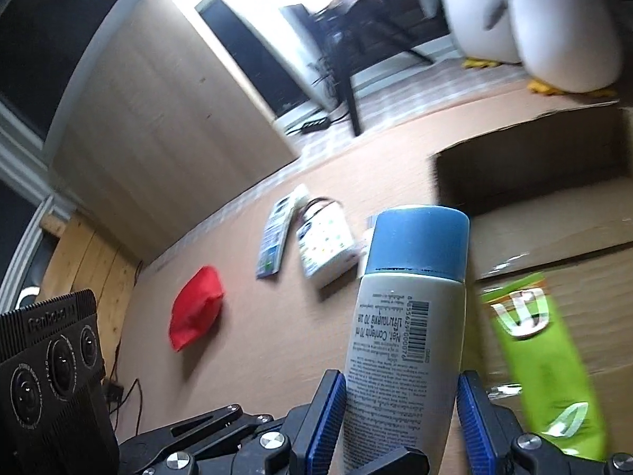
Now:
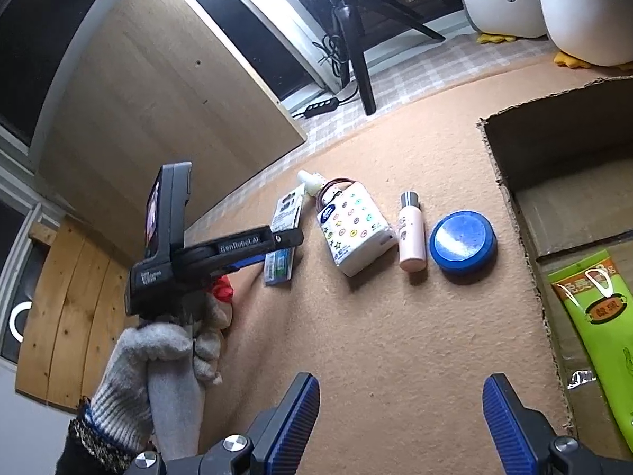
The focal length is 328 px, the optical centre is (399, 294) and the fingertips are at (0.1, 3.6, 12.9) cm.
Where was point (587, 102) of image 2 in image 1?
[539, 133]
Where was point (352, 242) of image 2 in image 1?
[321, 259]
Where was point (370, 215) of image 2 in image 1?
[339, 234]
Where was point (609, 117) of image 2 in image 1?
[563, 147]
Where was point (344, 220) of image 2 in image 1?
[317, 237]
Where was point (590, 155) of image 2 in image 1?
[544, 183]
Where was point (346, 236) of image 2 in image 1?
[317, 253]
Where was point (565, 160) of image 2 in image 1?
[519, 187]
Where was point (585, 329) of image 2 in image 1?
[507, 345]
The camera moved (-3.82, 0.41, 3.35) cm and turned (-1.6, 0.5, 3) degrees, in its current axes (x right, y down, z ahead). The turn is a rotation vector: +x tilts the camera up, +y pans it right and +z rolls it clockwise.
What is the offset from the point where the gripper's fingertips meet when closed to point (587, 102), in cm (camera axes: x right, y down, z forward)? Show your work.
In image 1: (539, 133)
Lens distortion: too large to triangulate
Estimated depth ≈ 18.0 cm
Right of the camera ≈ 13.8 cm
Down from the camera ≈ -14.0 cm
From the fingertips = (right, down, depth) - fingertips = (13.8, -14.0, 18.0) - (0.1, 3.6, 12.9) = (13.7, -17.6, 5.1) cm
Would closing now pinch that exact spot? no
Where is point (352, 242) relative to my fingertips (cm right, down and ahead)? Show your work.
In image 1: (321, 259)
Lens distortion: small
With the camera's turn undone = (321, 259) rotated by (1.6, -0.5, -3) degrees = (316, 254)
Shift in x = 316 - 352 = -36 px
Pixels from centre = 316 - 399 = -83 px
Depth = (focal length * move right - pixels from centre * move ahead) / shift = (328 * (-3.82) - (-83) * 3.35) / (-36) = (-1252.96 - (-278.05)) / (-36) = -974.91 / (-36) = 27.1 cm
Right of the camera = (x - centre x) * depth / focal length = (352 - 399) * 27.1 / 328 = -3.9 cm
Down from the camera = (y - centre y) * depth / focal length = (242 - 294) * 27.1 / 328 = -4.3 cm
From the fingertips = (right, down, depth) - fingertips = (-3.9, -4.3, 27.1) - (0.1, 3.6, 12.9) = (-4.0, -7.9, 14.2) cm
Would closing now pinch that exact spot? no
